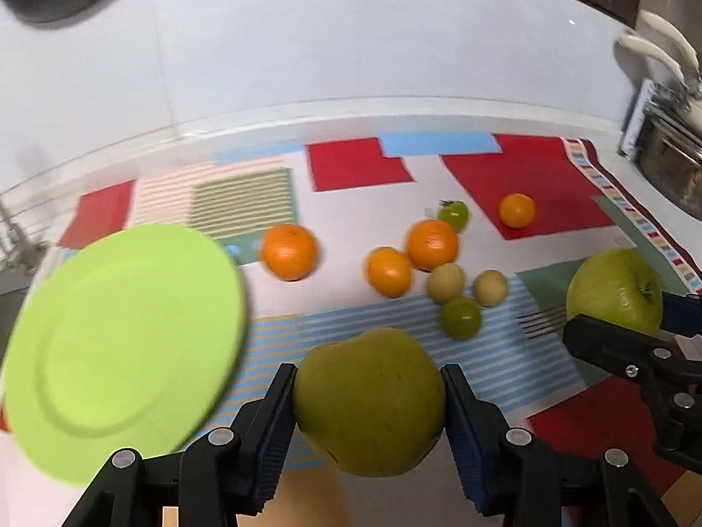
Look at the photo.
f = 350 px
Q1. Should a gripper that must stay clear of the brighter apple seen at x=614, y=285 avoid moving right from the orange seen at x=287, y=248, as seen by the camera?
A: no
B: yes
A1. B

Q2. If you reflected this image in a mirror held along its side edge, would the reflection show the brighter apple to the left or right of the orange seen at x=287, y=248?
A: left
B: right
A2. A

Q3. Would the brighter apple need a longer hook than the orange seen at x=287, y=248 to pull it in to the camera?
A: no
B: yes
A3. A

